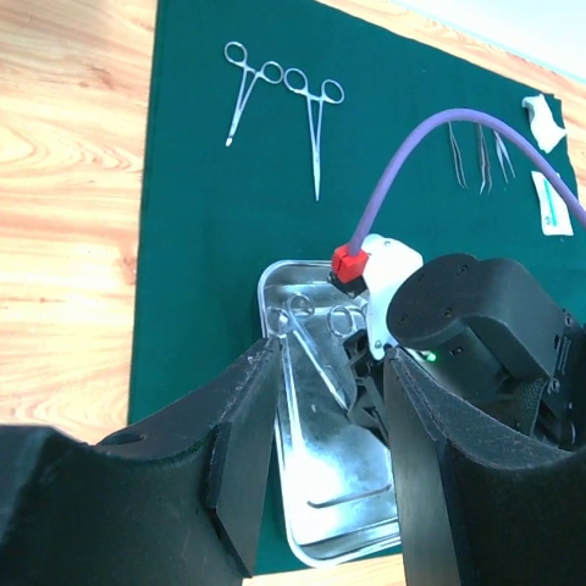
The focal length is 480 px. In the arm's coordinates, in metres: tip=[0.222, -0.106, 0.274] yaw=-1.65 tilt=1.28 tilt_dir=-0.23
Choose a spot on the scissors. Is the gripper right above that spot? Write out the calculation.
Scissors: pixel (271, 72)
Where the gripper would land: (182, 428)
Error right in the picture ≈ 0.042 m
Error up in the picture ≈ 0.372 m
Picture right, in the arm's axes = (cos(yaw), sin(yaw)) = (cos(-1.65), sin(-1.65)) = (-0.079, -0.997)
Picture up, in the arm's axes = (-sin(yaw), cos(yaw)) = (0.997, -0.079)
Move = error right · picture right + error up · picture up = 0.042 · (-0.079, -0.997) + 0.372 · (0.997, -0.079) = (0.368, -0.071) m
Goal = tip + move = (0.222, -0.106) + (0.368, -0.071) = (0.590, -0.177) m
Distance to move = √(0.368² + (-0.071)²) = 0.375 m
Lined up (within 0.02 m)? 0.375 ≥ 0.02, so no
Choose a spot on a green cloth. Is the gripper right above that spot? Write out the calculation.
Green cloth: pixel (225, 213)
Where the gripper would land: (182, 428)
Error right in the picture ≈ 0.012 m
Error up in the picture ≈ 0.194 m
Picture right, in the arm's axes = (cos(yaw), sin(yaw)) = (cos(-1.65), sin(-1.65)) = (-0.079, -0.997)
Picture up, in the arm's axes = (-sin(yaw), cos(yaw)) = (0.997, -0.079)
Move = error right · picture right + error up · picture up = 0.012 · (-0.079, -0.997) + 0.194 · (0.997, -0.079) = (0.192, -0.027) m
Goal = tip + move = (0.222, -0.106) + (0.192, -0.027) = (0.414, -0.133) m
Distance to move = √(0.192² + (-0.027)²) = 0.194 m
Lined up (within 0.02 m)? 0.194 ≥ 0.02, so no
